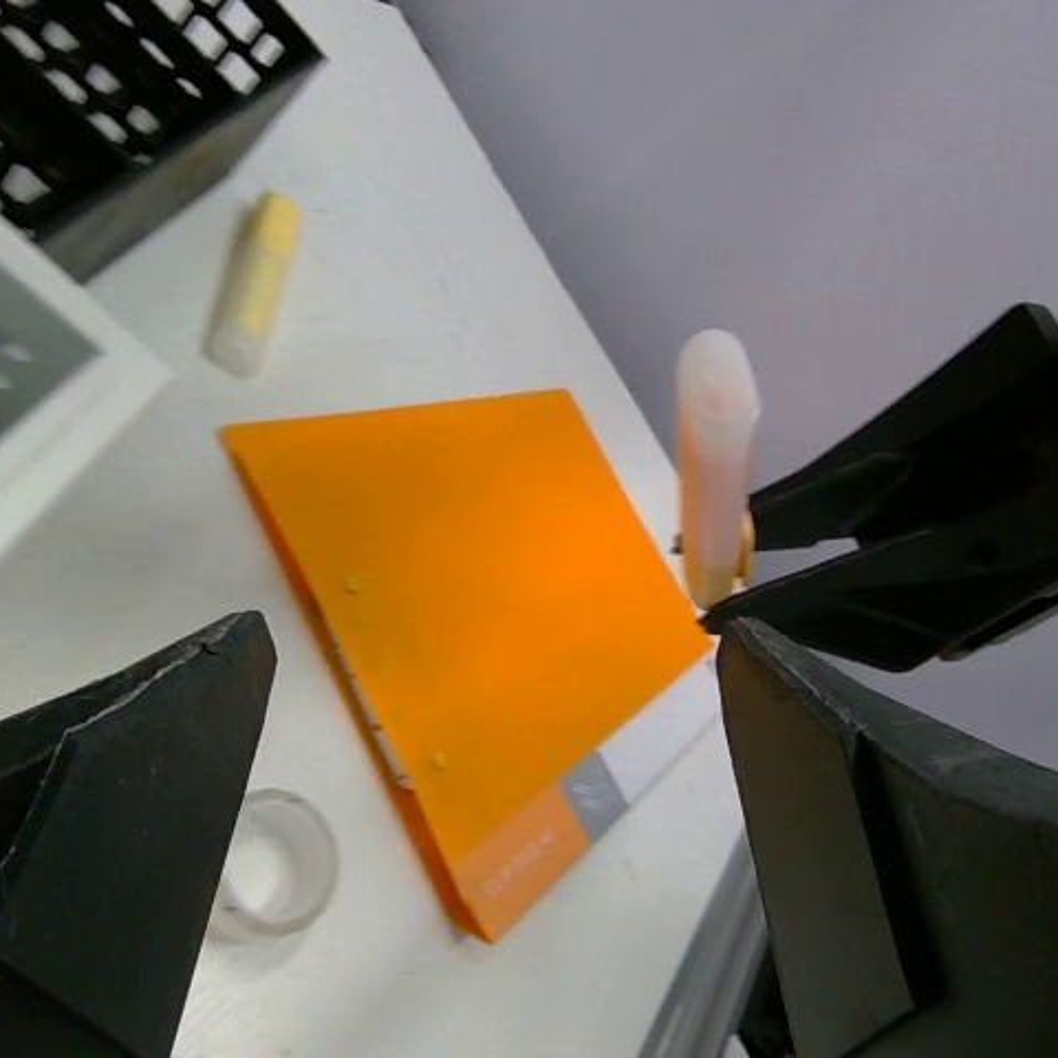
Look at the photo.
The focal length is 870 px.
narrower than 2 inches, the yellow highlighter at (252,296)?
yes
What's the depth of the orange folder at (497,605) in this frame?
It's about 46.1 centimetres away.
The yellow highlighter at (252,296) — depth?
Estimated at 41.1 centimetres.
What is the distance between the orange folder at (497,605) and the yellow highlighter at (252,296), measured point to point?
I'd say 19.6 centimetres.
